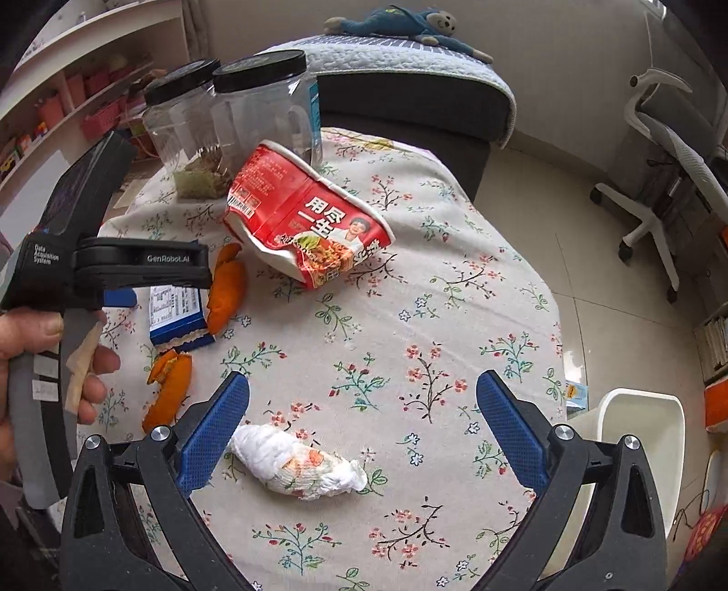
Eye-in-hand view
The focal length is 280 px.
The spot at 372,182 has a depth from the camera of 30 centimetres.
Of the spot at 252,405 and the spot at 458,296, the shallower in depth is the spot at 252,405.
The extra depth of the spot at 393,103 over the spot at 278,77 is 25 centimetres.
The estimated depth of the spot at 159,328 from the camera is 18 centimetres.
